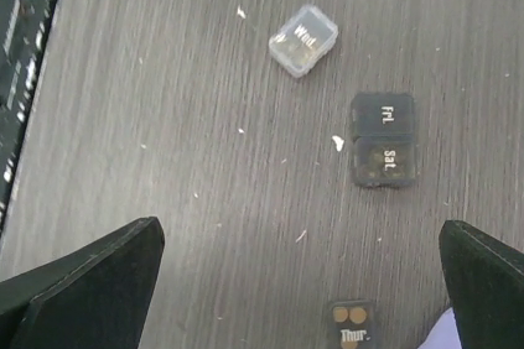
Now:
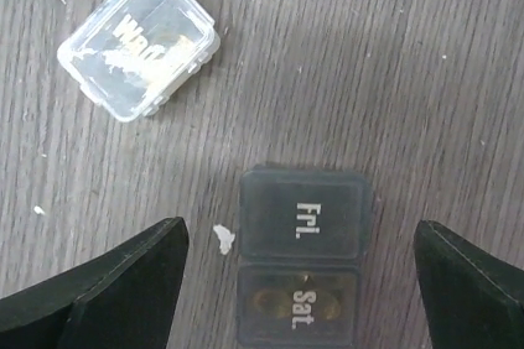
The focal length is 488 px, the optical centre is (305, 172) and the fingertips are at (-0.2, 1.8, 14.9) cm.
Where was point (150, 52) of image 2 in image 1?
[310, 41]
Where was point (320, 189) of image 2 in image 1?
[391, 99]
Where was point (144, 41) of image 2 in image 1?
[307, 36]
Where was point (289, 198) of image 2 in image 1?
[377, 104]
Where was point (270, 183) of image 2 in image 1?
[367, 98]
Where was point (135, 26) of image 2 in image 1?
[304, 29]
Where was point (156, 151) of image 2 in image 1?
[302, 98]
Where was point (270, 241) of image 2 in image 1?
[370, 127]
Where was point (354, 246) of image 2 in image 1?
[411, 127]
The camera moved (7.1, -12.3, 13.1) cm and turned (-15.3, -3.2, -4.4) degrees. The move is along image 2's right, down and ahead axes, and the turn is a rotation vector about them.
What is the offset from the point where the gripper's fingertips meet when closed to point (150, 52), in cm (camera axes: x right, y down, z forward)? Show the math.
Match in image 1: (310, 41)
Lens distortion: small
Without the rotation = (310, 41) rotated by (15.3, 3.2, 4.4) degrees = (356, -112)
Parallax in x = 356 - 150 = 206 px
Pixels from centre = 356 - 305 = 51 px
Depth = (focal length * move right - pixels from centre * move ahead) / parallax = (488 * 7.1 - 51 * 13.1) / 206 = (3464.8 - 668.1) / 206 = 2796.7 / 206 = 13.6 cm
Right of the camera = (x - centre x) * depth / focal length = (150 - 305) * 13.6 / 488 = -4.3 cm
Down from the camera = (y - centre y) * depth / focal length = (52 - 172) * 13.6 / 488 = -3.3 cm
From the fingertips = (right, down, depth) - fingertips = (-4.3, -3.3, 13.6) - (-0.2, 1.8, 14.9) = (-4.1, -5.1, -1.3) cm
Between the fingers? no
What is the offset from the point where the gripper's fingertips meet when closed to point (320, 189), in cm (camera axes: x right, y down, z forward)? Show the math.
Match in image 1: (391, 99)
Lens distortion: small
Without the rotation = (391, 99) rotated by (15.3, 3.2, 4.4) degrees = (439, -36)
Parallax in y = -36 - 189 = -225 px
Pixels from centre = -36 - 172 = -208 px
Depth = (focal length * move down - pixels from centre * move ahead) / parallax = (488 * (-12.3) - (-208) * 13.1) / (-225) = (-6002.4 - (-2724.8)) / (-225) = -3277.6 / (-225) = 14.6 cm
Right of the camera = (x - centre x) * depth / focal length = (320 - 305) * 14.6 / 488 = 0.4 cm
Down from the camera = (y - centre y) * depth / focal length = (189 - 172) * 14.6 / 488 = 0.5 cm
From the fingertips = (right, down, depth) - fingertips = (0.4, 0.5, 14.6) - (-0.2, 1.8, 14.9) = (0.6, -1.3, -0.3) cm
Between the fingers? maybe
